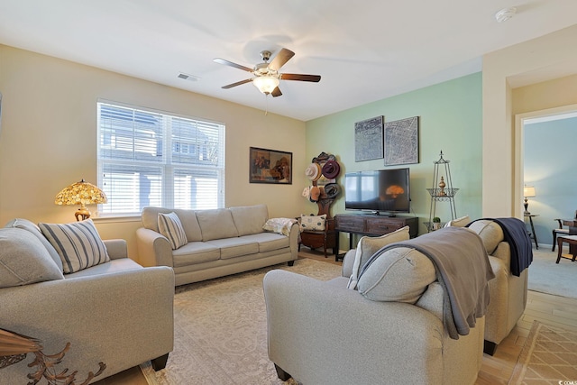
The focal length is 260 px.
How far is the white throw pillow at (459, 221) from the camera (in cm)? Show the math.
Opposite edges: (444, 227), (470, 219)
Real span ≈ 22.0 cm
Apparent span = √((470 − 444)² + (227 − 219)²) = 27 px
Distance from the camera = focal length × real span / apparent span = 260 × 22.0 / 27 = 211.9 cm
